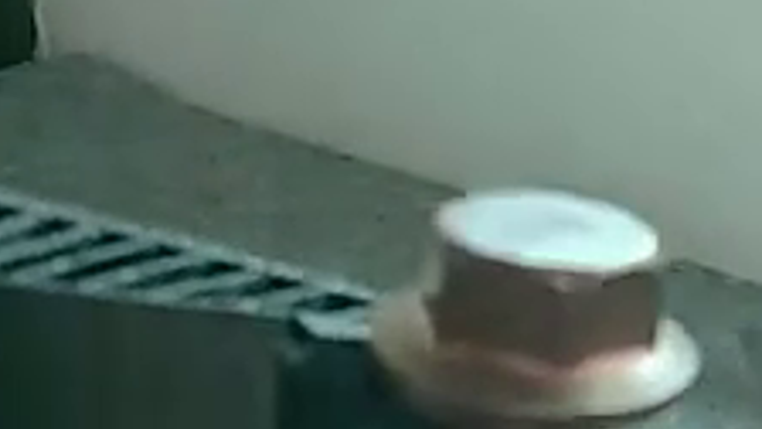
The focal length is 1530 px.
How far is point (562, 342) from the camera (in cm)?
9.6
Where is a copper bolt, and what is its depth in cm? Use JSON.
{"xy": [532, 338], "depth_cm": 9.6}
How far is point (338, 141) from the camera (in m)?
0.663
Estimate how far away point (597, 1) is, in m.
0.554
